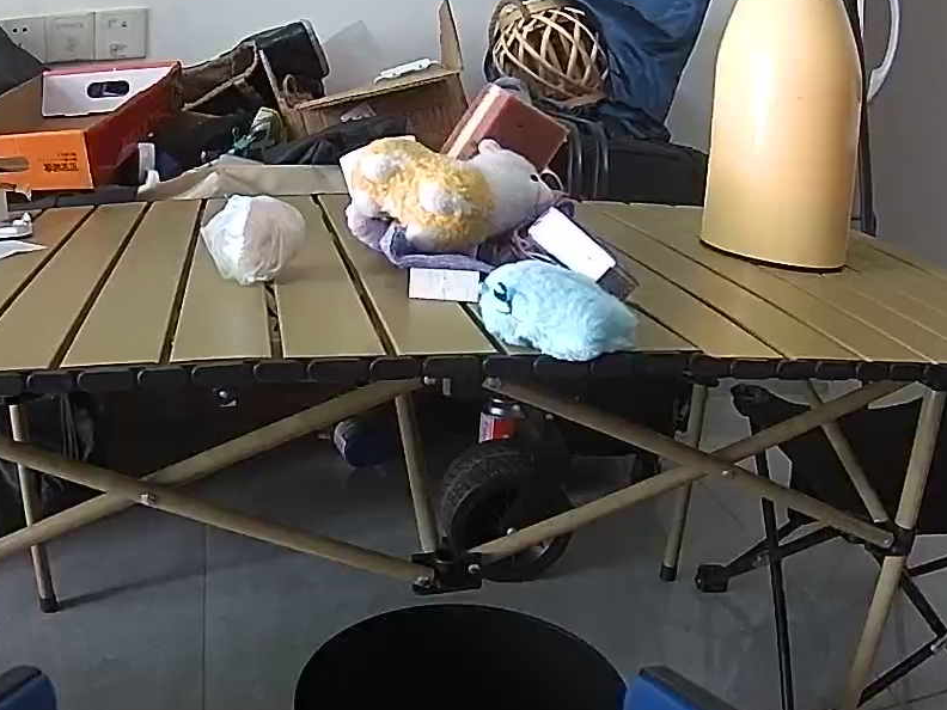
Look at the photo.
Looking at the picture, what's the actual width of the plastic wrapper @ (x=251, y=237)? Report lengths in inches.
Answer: 2.5 in
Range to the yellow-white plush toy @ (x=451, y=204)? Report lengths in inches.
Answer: 21.8 in
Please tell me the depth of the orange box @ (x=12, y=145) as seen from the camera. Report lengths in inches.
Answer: 37.6 in
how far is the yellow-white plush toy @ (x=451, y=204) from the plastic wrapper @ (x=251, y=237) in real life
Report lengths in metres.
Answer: 0.134 m
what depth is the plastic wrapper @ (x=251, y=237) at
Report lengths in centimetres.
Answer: 58.3 cm
